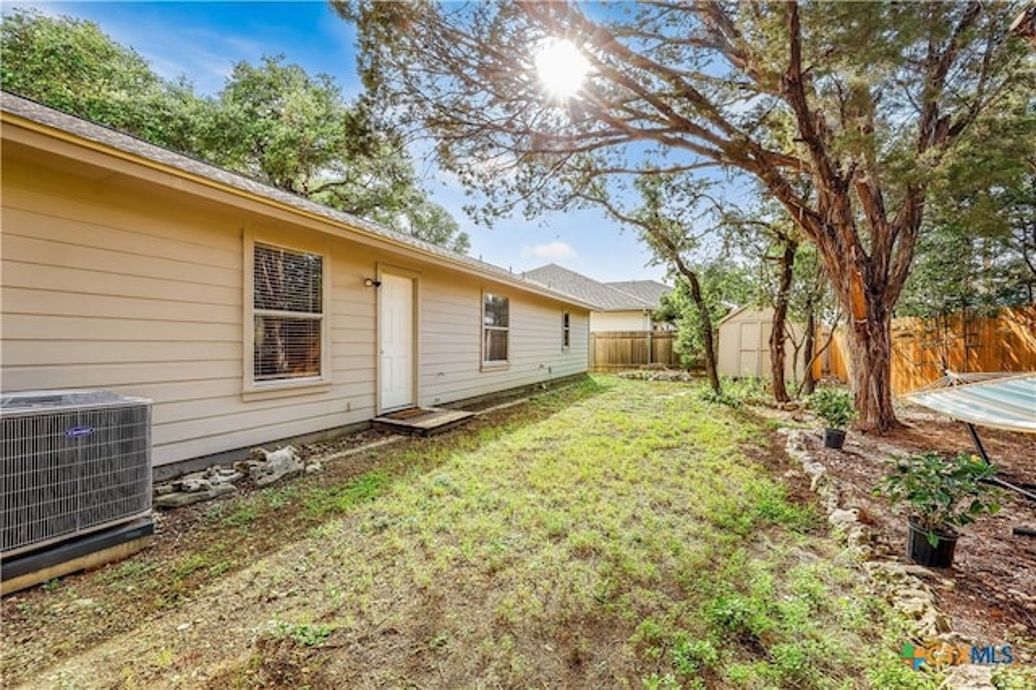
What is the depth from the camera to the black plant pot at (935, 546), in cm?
243.9
